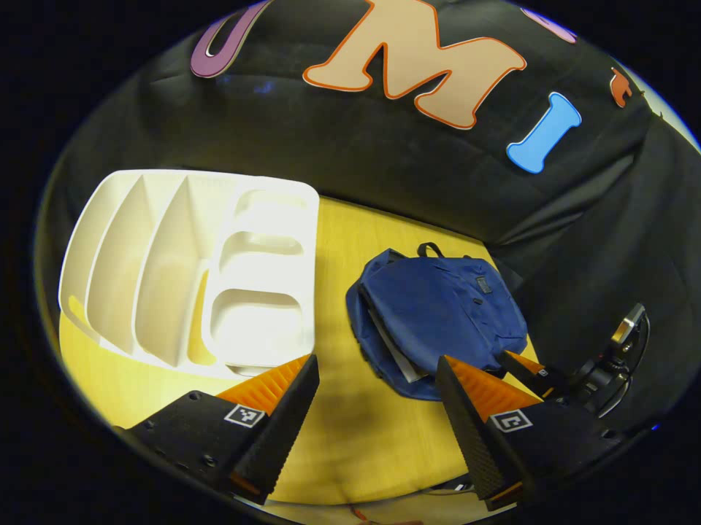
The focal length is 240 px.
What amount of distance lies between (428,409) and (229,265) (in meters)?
0.396

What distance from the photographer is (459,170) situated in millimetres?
436

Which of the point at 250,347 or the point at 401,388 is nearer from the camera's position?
the point at 250,347

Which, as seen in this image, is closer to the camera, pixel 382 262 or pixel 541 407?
pixel 541 407

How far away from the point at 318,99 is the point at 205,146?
26.7 centimetres

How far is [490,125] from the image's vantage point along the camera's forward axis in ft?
1.063

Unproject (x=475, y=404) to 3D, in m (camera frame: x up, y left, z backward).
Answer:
(-0.072, -0.052, -0.074)

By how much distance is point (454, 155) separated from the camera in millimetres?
403

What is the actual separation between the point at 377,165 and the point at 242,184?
289 mm

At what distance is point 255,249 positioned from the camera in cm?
25.0

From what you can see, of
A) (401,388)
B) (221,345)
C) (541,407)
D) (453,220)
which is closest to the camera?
(541,407)

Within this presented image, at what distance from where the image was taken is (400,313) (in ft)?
1.059

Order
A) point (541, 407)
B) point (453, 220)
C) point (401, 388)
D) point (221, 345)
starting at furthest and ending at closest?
point (453, 220) > point (401, 388) > point (221, 345) > point (541, 407)

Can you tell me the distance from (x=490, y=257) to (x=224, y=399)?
835 mm

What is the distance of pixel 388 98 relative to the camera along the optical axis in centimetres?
30.7

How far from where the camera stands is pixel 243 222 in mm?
258

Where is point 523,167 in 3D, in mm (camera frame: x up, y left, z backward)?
(270, -405, -405)

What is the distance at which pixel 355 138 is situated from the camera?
383 millimetres

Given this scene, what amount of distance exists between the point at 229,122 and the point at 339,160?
25.2cm

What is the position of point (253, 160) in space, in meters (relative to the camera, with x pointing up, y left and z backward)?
(0.242, 0.213, -0.424)

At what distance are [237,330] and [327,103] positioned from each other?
40.6 cm

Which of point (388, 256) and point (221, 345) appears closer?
point (221, 345)

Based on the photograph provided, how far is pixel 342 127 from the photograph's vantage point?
36.3 cm
